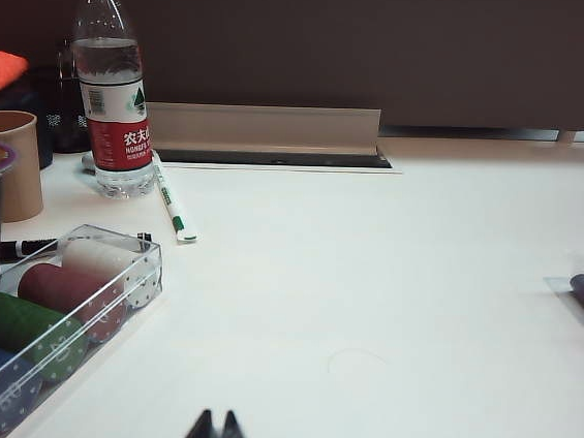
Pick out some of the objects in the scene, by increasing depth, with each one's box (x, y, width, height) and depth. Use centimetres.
- red poker chip: [18, 263, 108, 80], 31.2 cm
- black marker: [0, 232, 152, 31], 39.9 cm
- white green marker: [153, 151, 44, 92], 45.1 cm

